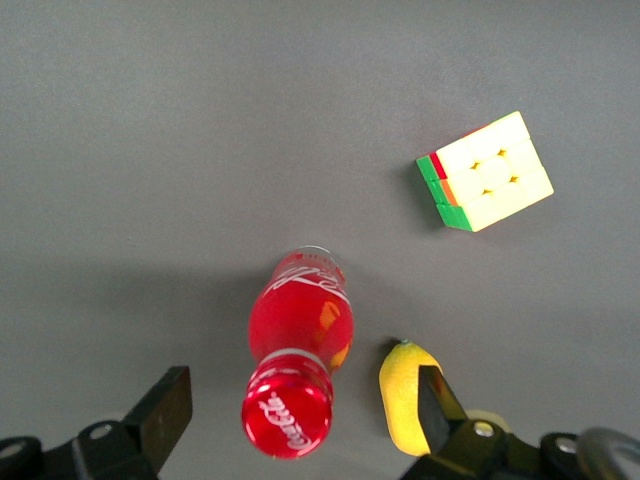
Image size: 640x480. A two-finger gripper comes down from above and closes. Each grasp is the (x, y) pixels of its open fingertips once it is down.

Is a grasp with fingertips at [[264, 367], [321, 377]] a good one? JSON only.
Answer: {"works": false, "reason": "too_narrow"}

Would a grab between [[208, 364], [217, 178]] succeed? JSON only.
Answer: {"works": false, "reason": "misses"}

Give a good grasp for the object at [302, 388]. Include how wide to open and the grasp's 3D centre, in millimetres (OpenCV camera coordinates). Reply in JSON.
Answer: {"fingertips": [[224, 363], [360, 380]], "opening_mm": 50, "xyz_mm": [-12, 48, 140]}

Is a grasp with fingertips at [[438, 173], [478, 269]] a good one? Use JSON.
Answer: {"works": false, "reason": "finger_hits_object"}

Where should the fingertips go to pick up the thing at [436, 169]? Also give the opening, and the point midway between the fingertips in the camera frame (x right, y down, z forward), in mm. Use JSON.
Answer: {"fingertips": [[450, 128], [490, 227]], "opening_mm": 76, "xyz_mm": [102, -43, 269]}

